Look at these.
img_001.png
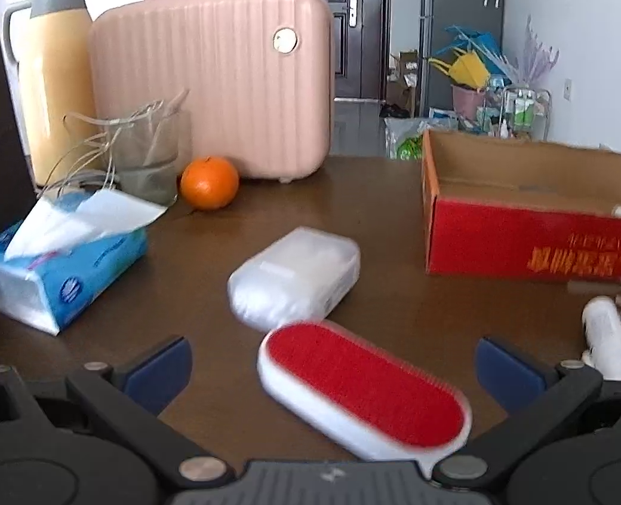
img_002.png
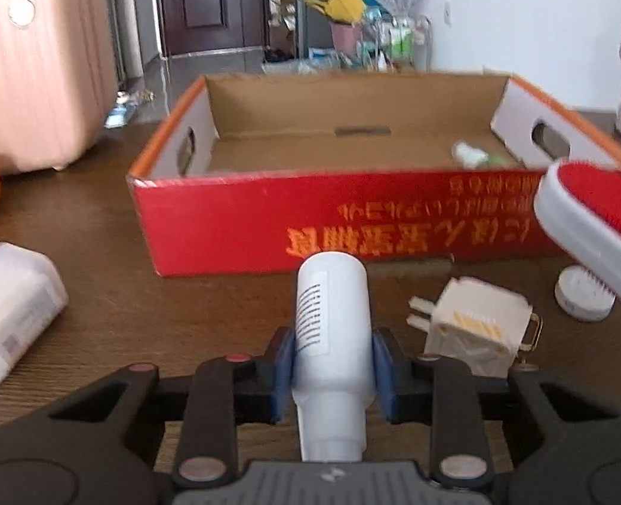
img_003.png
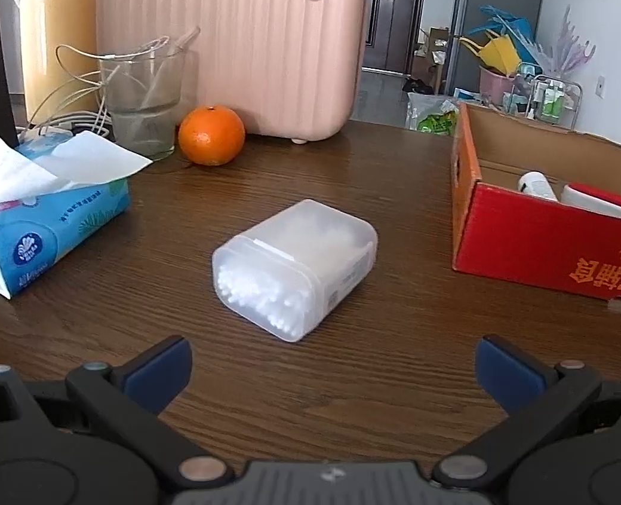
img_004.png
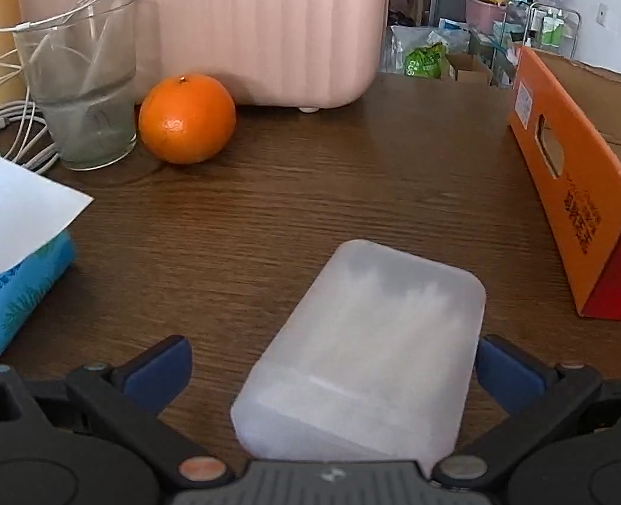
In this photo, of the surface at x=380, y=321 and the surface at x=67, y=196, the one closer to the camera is the surface at x=380, y=321.
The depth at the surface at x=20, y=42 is 211 millimetres.
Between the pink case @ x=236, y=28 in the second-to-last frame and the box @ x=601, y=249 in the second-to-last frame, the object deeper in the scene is the pink case.
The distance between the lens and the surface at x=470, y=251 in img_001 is 347 millimetres.
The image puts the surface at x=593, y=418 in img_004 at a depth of 78 millimetres.
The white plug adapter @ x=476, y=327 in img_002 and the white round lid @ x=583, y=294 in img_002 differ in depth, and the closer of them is the white plug adapter.
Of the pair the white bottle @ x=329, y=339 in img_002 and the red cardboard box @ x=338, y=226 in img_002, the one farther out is the red cardboard box.
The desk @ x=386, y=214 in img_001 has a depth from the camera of 466 millimetres.
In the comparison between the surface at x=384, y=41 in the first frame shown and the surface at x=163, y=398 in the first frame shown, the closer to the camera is the surface at x=163, y=398 in the first frame shown.
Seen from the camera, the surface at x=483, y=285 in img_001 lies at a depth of 350 millimetres.
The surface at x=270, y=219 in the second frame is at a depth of 249 millimetres.
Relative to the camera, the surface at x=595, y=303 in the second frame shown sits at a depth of 228 millimetres.
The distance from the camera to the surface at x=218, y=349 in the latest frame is 179 millimetres.
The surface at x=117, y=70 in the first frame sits 473 millimetres from the camera.
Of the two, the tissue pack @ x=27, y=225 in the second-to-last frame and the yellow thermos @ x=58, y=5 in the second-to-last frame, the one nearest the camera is the tissue pack.
